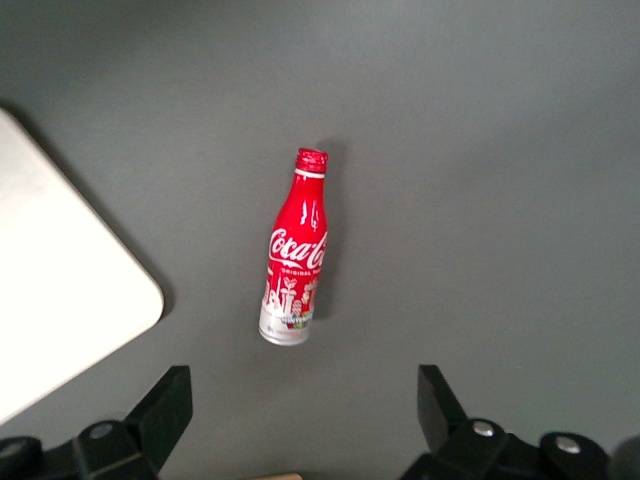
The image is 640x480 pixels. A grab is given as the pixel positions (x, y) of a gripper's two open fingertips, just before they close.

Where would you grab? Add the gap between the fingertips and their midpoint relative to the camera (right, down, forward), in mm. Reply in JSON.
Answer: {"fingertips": [[260, 241], [334, 253]], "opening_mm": 71, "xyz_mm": [-26, 7, 367]}

